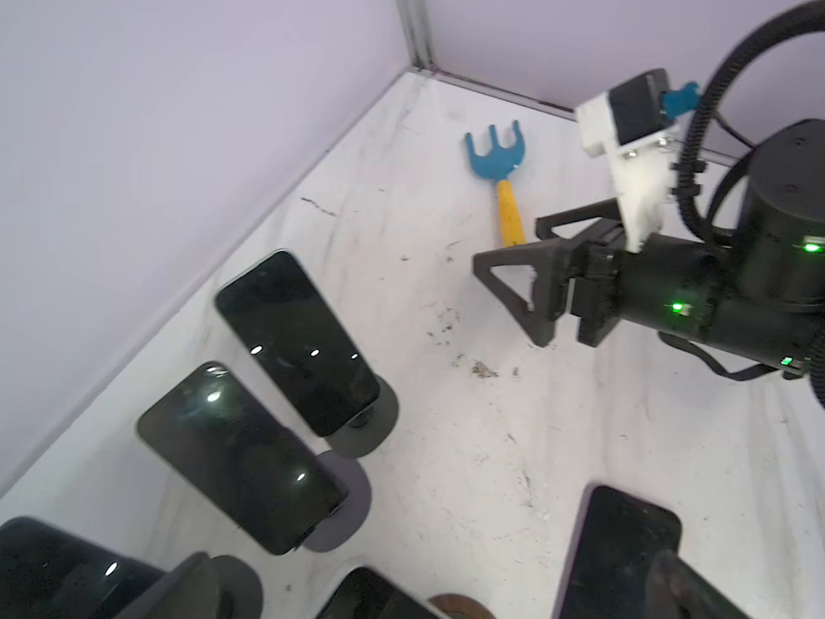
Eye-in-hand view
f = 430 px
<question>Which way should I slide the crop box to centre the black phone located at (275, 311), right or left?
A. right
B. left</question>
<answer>B</answer>
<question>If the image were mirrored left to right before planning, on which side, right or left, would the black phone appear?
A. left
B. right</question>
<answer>B</answer>
